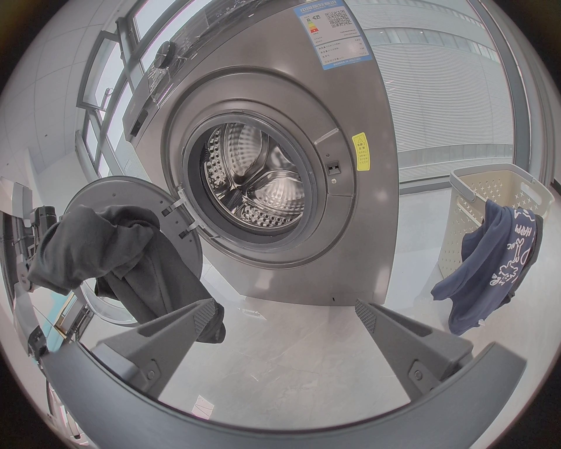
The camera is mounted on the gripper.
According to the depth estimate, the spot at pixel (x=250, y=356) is 42cm from the camera.
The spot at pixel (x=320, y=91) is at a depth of 16cm.
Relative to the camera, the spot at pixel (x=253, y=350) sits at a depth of 43cm.
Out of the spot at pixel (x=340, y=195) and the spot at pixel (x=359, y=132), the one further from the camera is the spot at pixel (x=340, y=195).
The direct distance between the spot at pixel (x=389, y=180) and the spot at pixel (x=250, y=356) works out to 63cm.
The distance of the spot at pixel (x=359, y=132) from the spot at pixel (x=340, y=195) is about 10cm.
